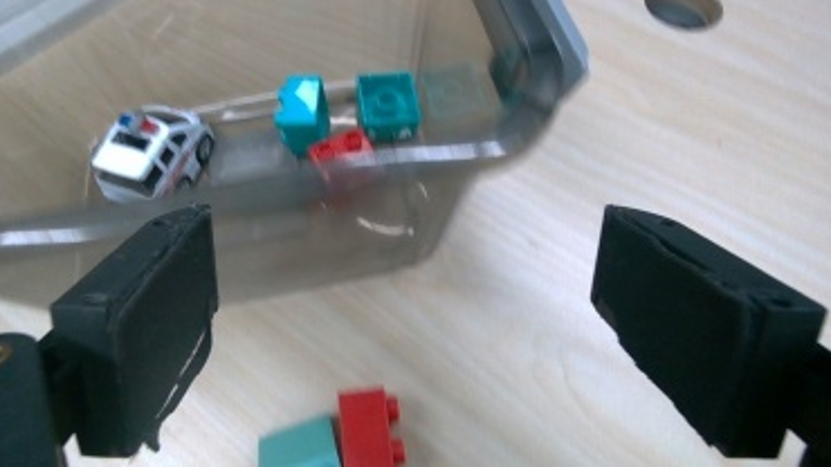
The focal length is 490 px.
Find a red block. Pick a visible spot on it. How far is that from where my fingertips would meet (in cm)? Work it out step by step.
Where the fingertips would meet: pixel (401, 225), depth ≈ 11.2 cm
Red block: pixel (369, 409), depth ≈ 19.2 cm
Forward = object depth - fingertip depth = 19.2 - 11.2 = 8.0 cm
Right of the fingertips ≈ -0.6 cm
Down from the fingertips ≈ 7.7 cm
Straight-line distance = √(forward² + right² + down²) = √(8.0² + (-0.6)² + 7.7²) = 11.1 cm
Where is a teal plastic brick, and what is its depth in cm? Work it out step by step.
Location: (389, 104)
Edges: (358, 106), (418, 106)
Span in pixels = 418 - 358 = 60 px
Real span ≈ 3.4 cm
Depth = focal length × real span / span in pixels = 490 × 3.4 / 60 = 27.8 cm
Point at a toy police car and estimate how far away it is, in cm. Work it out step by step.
Location: (153, 151)
Edges: (95, 170), (212, 131)
Span in pixels = √((212 - 95)² + (170 - 131)²) = 123 px
Real span ≈ 6.4 cm
Depth = focal length × real span / span in pixels = 490 × 6.4 / 123 = 25.5 cm
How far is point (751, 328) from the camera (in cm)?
6.2
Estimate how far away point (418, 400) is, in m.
0.22
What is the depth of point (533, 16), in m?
0.15
